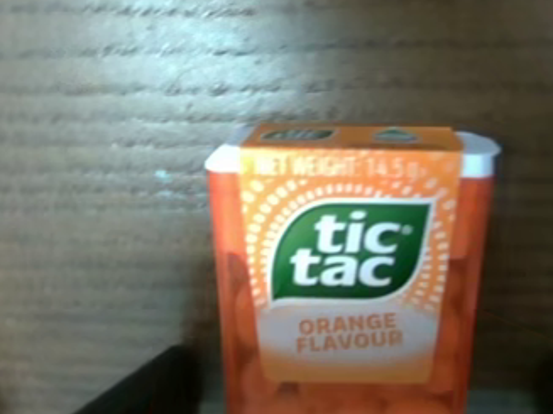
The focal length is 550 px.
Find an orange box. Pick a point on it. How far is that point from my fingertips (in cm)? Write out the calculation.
Where the fingertips would meet: pixel (358, 384), depth ≈ 9.6 cm
Orange box: pixel (352, 203), depth ≈ 6.7 cm
Forward = object depth - fingertip depth = 6.7 - 9.6 = -2.9 cm
Right of the fingertips ≈ -0.1 cm
Down from the fingertips ≈ -3.3 cm
Straight-line distance = sqrt(forward^2 + right^2 + down^2) = sqrt((-2.9)^2 + (-0.1)^2 + (-3.3)^2) = 4.4 cm
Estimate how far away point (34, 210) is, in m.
0.084
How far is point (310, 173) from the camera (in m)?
0.066
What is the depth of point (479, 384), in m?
0.096
